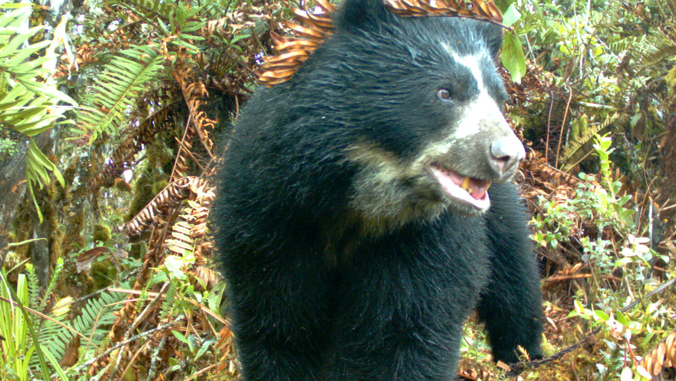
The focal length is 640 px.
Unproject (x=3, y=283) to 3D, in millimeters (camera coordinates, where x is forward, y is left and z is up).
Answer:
(3171, 1665, -463)

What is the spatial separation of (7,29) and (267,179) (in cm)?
131

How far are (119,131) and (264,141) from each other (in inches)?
142

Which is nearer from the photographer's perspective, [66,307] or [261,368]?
[261,368]

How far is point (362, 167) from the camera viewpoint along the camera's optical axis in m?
2.91

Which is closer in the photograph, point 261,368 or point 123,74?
point 261,368

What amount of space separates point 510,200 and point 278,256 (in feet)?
5.74

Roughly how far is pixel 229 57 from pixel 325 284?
2696mm

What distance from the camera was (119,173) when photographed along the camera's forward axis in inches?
222

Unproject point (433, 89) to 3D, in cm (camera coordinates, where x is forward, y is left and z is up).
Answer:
(285, -42, 45)

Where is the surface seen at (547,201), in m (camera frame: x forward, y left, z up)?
(4.84, -1.57, -0.08)

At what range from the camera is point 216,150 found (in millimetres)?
4156

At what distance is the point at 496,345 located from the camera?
4.38 metres

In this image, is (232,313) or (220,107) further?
(220,107)

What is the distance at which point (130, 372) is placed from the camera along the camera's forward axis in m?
4.22

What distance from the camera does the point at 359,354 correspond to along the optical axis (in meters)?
3.10

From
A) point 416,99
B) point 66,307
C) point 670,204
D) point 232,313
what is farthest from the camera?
point 670,204

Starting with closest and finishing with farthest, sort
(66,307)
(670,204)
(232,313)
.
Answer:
(232,313) → (66,307) → (670,204)

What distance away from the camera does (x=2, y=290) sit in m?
4.06

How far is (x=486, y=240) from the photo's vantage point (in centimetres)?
363

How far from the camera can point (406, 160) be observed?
284 cm

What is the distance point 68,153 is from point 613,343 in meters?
5.68

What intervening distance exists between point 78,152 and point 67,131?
436 mm
